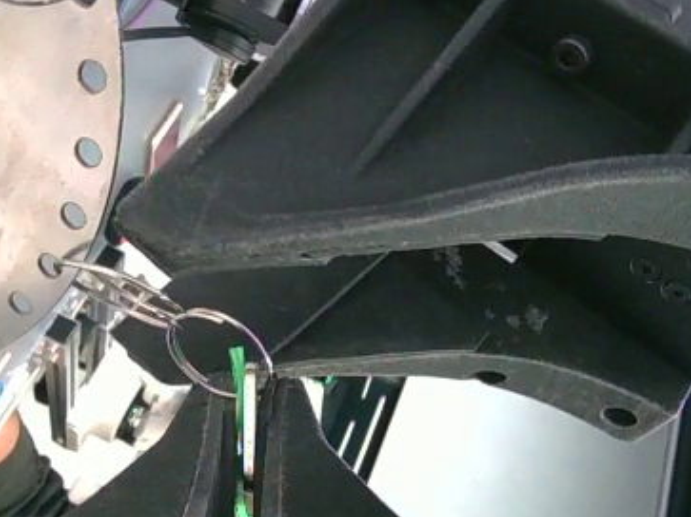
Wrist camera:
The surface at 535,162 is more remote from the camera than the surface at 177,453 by 3 cm.
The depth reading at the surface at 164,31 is 64 cm.
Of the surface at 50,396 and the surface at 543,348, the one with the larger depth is the surface at 50,396.
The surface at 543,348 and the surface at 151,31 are 56 cm apart.
